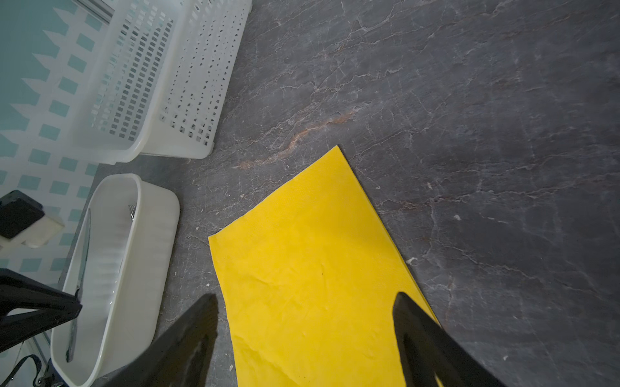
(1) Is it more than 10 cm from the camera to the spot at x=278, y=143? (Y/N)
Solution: Y
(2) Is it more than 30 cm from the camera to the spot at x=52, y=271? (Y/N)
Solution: Y
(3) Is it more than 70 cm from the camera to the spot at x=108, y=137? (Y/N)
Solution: N
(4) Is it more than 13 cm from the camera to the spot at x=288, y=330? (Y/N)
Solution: Y
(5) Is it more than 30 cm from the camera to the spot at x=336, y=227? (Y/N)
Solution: N
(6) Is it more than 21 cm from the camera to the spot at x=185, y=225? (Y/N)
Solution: Y
